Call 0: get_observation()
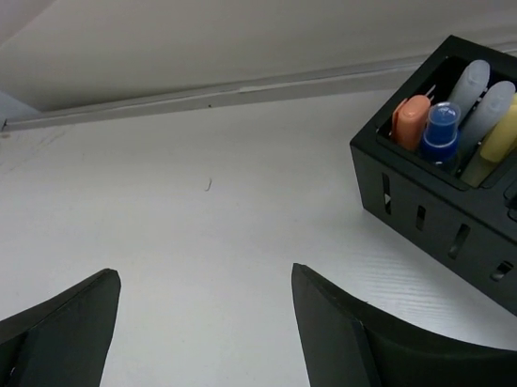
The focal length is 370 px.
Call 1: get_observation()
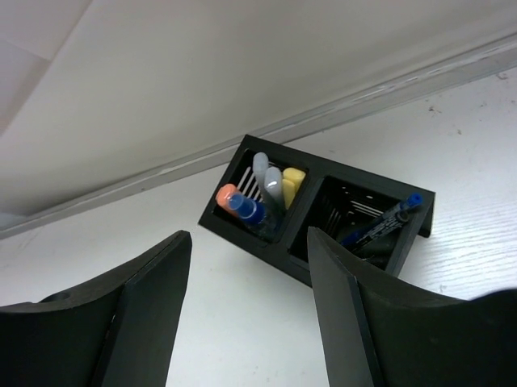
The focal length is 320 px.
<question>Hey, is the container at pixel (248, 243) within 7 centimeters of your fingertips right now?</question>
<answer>no</answer>
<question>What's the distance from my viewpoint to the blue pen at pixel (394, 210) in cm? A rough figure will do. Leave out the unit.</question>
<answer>24</answer>
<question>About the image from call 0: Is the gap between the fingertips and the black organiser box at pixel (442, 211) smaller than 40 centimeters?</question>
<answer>yes</answer>
